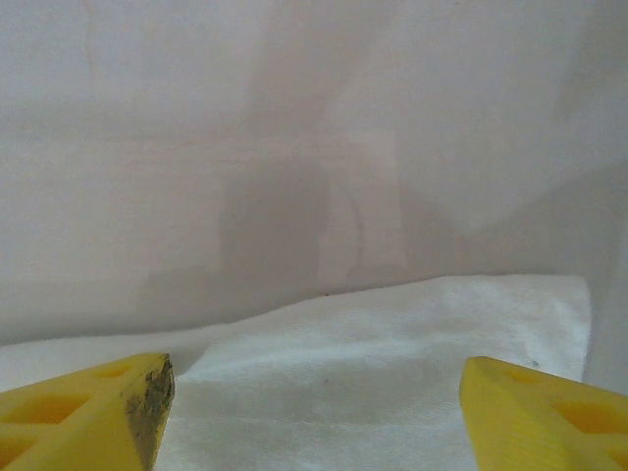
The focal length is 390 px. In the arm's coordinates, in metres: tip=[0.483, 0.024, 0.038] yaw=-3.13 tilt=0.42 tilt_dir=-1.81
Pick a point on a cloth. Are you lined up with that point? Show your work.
Cloth: at (343, 382)
Going straight down, the gripper lands at: (310, 346)
Offset right in the picture ≈ 0.010 m
Offset up in the picture ≈ -0.011 m
Picture right, in the arm's axes = (cos(yaw), sin(yaw)) = (cos(-3.13), sin(-3.13)) = (-1.000, -0.012)
Picture up, in the arm's axes = (-sin(yaw), cos(yaw)) = (0.012, -1.000)
Move = offset right × picture right + offset up × picture up = 0.010 × (-1.000, -0.012) + (-0.011) × (0.012, -1.000) = (-0.010, 0.011) m
Goal = tip + move = (0.483, 0.024) + (-0.010, 0.011) = (0.473, 0.035) m
Length of the move = √((-0.010)² + 0.011²) = 0.015 m
Lined up (within 0.02 m)? 0.015 < 0.02, so yes
